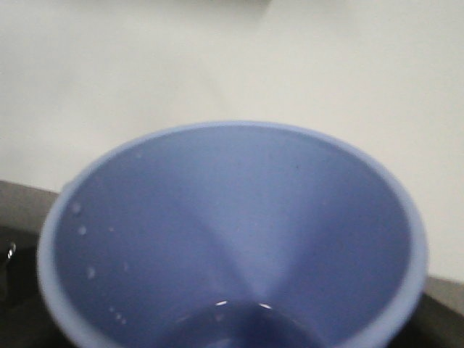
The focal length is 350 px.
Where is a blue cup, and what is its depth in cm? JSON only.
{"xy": [232, 240], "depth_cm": 13.4}
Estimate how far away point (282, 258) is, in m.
0.130
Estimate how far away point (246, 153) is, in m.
0.132
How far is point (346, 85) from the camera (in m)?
0.393
